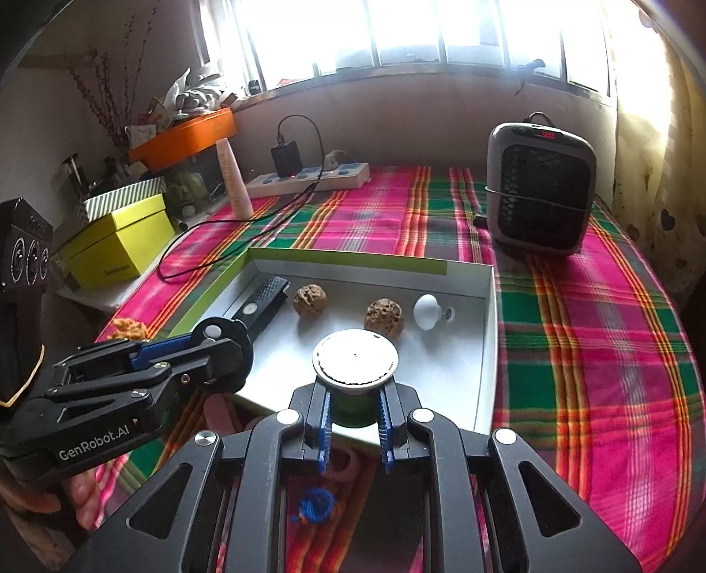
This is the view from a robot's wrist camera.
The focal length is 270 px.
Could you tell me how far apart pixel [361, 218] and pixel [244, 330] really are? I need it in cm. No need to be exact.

Measured in 3D, the distance from pixel [361, 218] to pixel [244, 330] is 24cm.

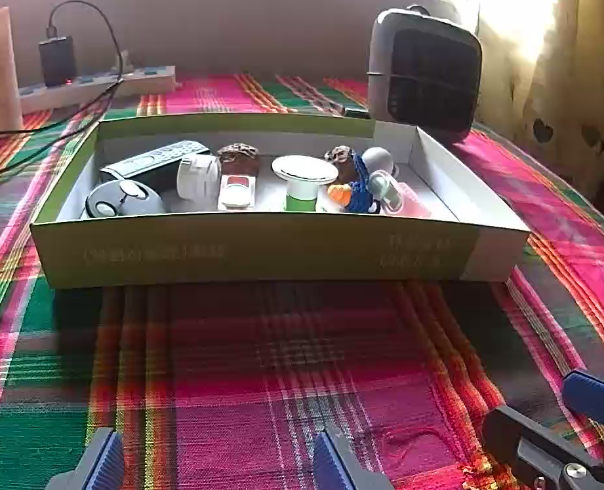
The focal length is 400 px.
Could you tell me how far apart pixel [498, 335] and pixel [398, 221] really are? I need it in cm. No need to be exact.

Measured in 3D, the distance from pixel [498, 335] to pixel [398, 221] is 7cm.

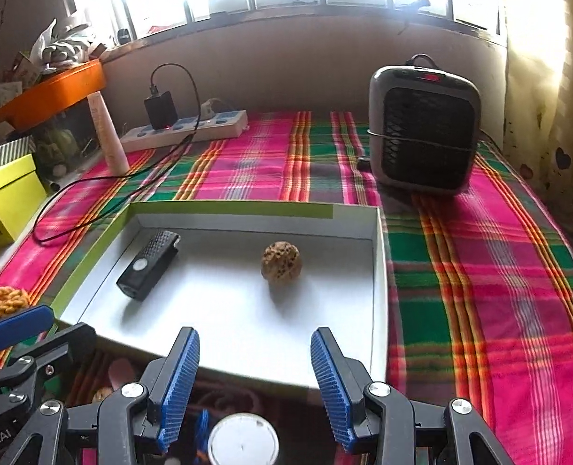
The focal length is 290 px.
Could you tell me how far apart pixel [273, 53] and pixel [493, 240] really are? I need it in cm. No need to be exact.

Measured in 3D, the distance from pixel [273, 53] to pixel [493, 240] is 51cm.

